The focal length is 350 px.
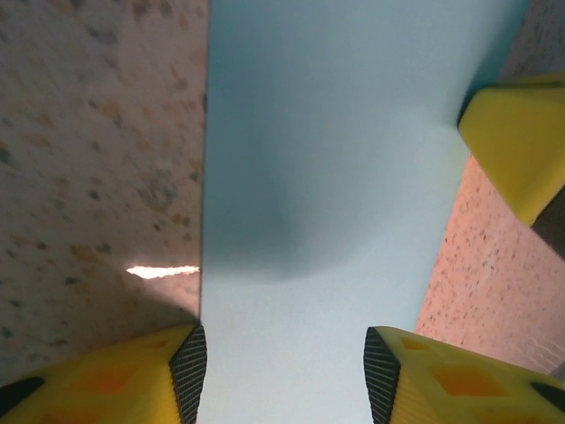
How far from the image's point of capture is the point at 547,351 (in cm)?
36.8

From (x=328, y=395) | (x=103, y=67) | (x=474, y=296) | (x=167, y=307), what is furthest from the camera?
(x=474, y=296)

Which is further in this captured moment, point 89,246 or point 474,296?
point 474,296

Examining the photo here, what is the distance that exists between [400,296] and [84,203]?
0.402ft

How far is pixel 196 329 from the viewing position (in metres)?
0.085

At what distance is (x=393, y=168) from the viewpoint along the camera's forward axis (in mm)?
108

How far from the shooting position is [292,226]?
95 mm

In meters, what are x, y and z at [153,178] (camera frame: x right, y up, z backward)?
(-0.026, 0.007, -0.070)

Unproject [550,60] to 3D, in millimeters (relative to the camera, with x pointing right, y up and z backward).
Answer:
(101, 57, -132)

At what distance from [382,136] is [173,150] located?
0.059 m

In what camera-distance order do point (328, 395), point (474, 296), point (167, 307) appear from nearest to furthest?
point (167, 307), point (328, 395), point (474, 296)

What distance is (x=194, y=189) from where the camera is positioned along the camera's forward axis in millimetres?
75

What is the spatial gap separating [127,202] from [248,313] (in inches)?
1.91

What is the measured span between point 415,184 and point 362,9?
0.059 metres

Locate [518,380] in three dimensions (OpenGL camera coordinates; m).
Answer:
(0.042, -0.030, -0.063)

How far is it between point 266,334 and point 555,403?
71 mm

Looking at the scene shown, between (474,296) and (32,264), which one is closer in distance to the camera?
(32,264)

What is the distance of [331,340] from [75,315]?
88 millimetres

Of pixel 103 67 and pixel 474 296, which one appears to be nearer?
pixel 103 67

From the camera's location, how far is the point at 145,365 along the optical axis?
6.8cm

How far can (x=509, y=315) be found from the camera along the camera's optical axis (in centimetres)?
24.1

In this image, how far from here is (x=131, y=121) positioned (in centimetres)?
6.3

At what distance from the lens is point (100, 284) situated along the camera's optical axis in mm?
72
